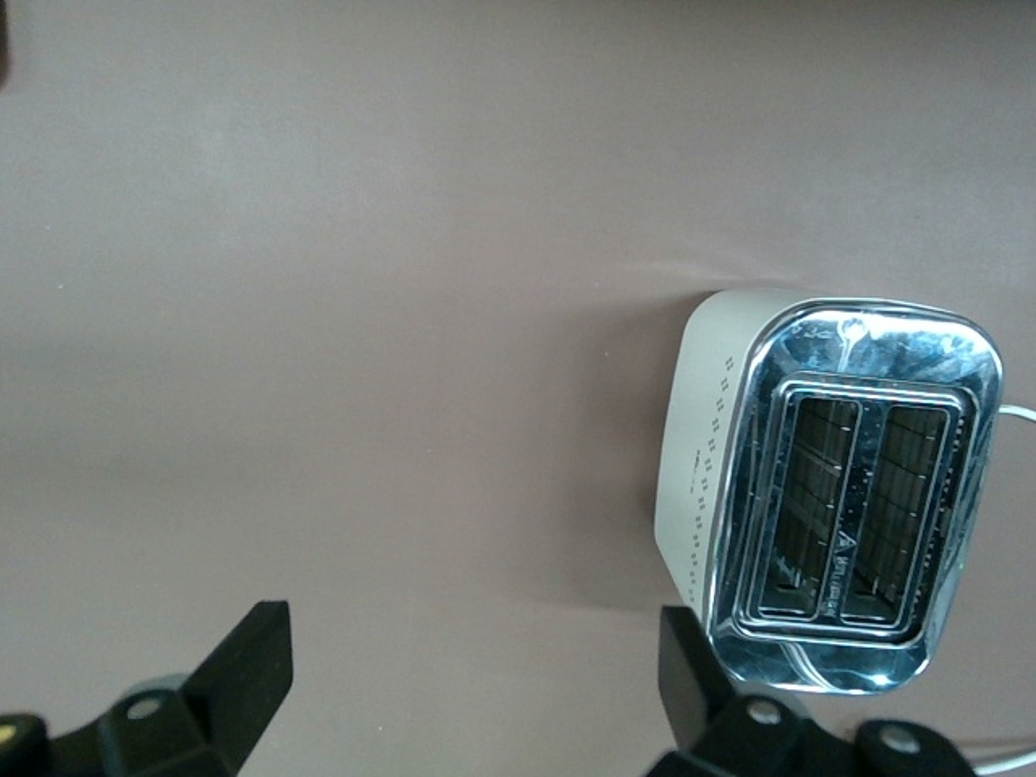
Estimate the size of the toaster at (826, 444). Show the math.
Real size: about 24.5 cm
Opposite edges: (781, 687), (853, 300)
Apparent size = sqrt((853 - 781)^2 + (687 - 300)^2) = 394 px
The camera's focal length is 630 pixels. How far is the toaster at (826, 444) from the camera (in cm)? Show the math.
Depth = focal length * real size / apparent size = 630 * 24.5 / 394 = 39.2 cm
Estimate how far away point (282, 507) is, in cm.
56.1
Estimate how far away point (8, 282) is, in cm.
52.3
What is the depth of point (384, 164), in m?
0.502
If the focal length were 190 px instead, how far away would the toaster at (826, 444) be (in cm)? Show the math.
Depth = focal length * real size / apparent size = 190 * 24.5 / 394 = 11.8 cm
